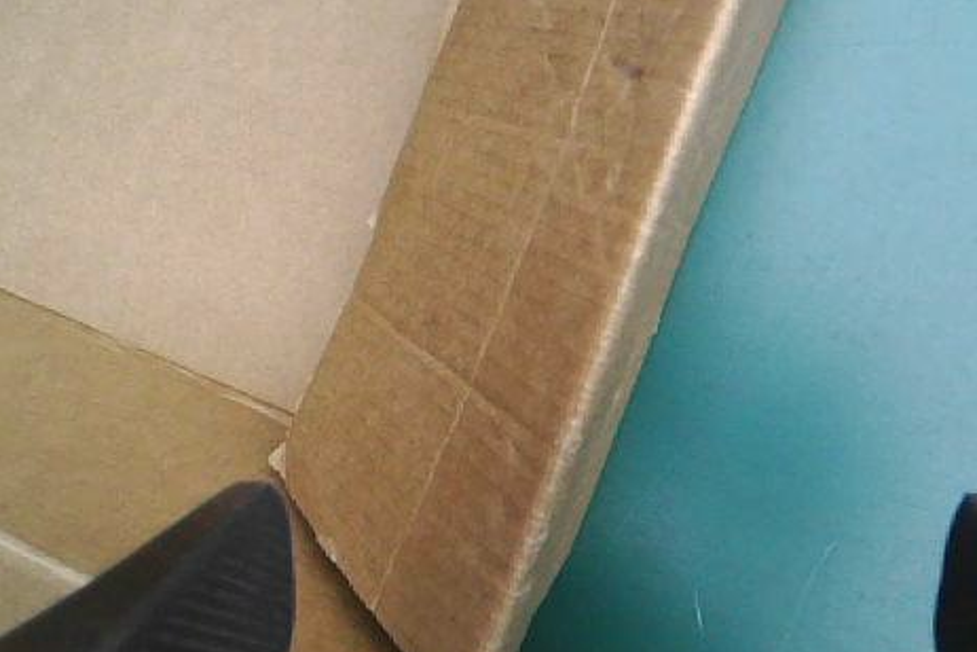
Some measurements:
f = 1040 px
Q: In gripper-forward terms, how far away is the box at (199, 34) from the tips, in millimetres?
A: 185 mm
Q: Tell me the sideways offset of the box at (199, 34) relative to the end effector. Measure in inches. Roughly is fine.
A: Left 4 in
